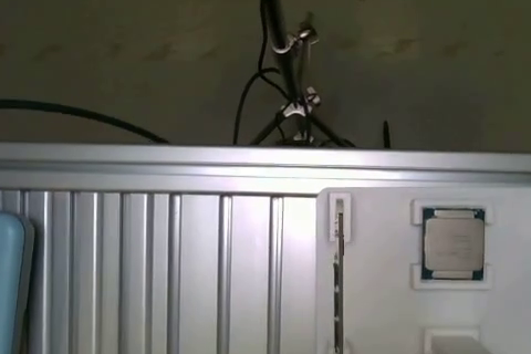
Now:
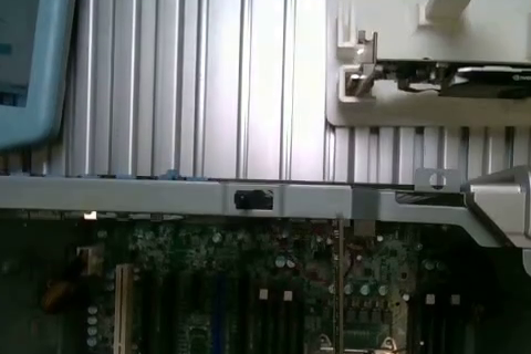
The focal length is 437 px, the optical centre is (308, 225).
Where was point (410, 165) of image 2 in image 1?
out of view
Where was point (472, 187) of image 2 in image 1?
out of view
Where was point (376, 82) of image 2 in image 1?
out of view
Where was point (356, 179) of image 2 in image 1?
out of view
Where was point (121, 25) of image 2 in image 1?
[78, 338]
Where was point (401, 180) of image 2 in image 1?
out of view
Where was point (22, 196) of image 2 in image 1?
out of view
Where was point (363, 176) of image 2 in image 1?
out of view
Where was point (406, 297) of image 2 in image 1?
out of view
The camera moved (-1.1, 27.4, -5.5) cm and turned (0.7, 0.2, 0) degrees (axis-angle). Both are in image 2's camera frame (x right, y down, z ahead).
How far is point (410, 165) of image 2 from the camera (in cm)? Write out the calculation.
Match in image 1: out of view, so can't triangulate
Estimated depth ~ 38.8 cm
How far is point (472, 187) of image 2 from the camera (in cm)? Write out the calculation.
Match in image 1: out of view, so can't triangulate
Estimated depth ~ 22.8 cm
